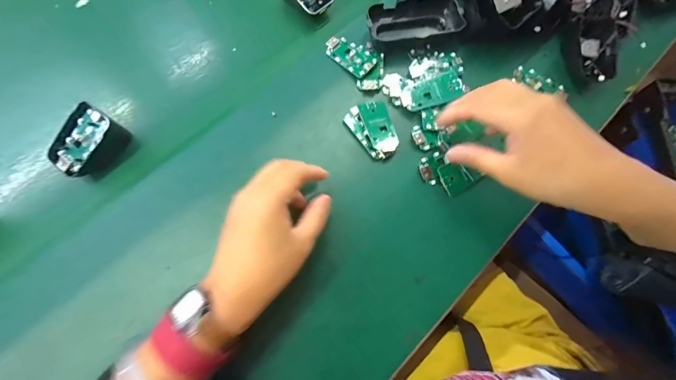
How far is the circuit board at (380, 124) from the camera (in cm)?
32.0
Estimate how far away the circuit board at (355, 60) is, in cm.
34.5
